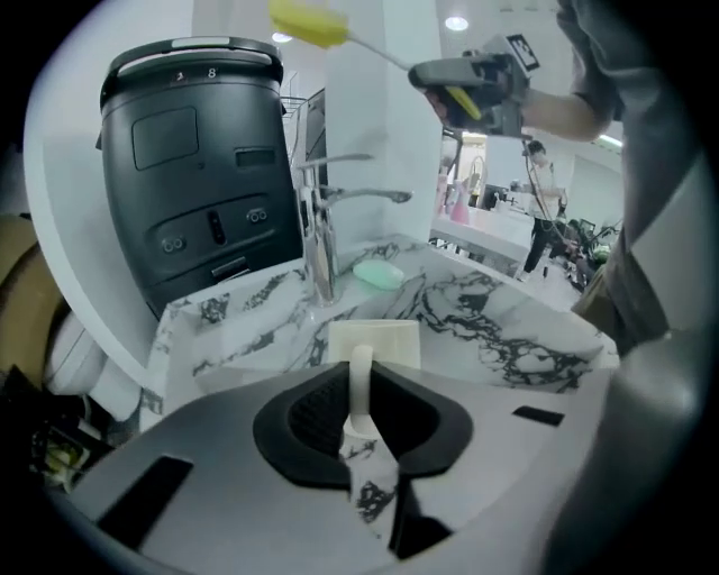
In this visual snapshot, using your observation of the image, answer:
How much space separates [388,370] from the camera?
9.3cm

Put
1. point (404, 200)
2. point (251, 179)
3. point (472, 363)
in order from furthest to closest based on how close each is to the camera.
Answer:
point (251, 179), point (472, 363), point (404, 200)

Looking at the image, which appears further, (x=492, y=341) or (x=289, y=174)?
(x=289, y=174)

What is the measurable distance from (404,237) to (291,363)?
322 mm

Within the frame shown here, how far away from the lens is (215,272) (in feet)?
1.237

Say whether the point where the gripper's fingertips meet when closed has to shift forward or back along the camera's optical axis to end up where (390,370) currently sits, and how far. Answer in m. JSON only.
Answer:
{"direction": "back", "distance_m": 0.018}

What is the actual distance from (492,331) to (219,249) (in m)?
0.630

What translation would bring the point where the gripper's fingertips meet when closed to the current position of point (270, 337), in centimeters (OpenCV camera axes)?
(-11.1, 1.2, 7.4)

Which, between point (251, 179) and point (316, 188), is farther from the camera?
point (251, 179)

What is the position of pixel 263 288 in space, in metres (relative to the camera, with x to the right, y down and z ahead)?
(-0.132, 0.007, 0.222)

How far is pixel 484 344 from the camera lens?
254 millimetres

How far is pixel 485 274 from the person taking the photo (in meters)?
0.225

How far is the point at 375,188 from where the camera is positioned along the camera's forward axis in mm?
322

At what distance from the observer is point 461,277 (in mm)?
263

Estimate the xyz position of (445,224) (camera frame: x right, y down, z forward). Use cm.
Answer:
(32.6, -21.7, 55.8)

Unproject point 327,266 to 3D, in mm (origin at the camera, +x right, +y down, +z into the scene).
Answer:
(-36, -21, 207)

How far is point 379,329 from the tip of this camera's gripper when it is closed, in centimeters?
2.3

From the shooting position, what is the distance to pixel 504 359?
225 mm

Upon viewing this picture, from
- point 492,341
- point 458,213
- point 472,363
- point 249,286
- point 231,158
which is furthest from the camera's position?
point 458,213

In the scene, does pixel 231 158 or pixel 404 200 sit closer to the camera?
pixel 404 200

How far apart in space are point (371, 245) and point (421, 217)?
0.204 m

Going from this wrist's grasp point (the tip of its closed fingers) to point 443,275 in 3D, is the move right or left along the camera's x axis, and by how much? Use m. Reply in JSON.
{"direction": "right", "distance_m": 0.152}

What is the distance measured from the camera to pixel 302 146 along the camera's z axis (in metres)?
0.652

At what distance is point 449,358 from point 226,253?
1.926 feet

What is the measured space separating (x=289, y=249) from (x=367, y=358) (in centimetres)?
51.0

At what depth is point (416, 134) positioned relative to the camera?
278mm

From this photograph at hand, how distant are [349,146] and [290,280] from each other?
0.334 meters
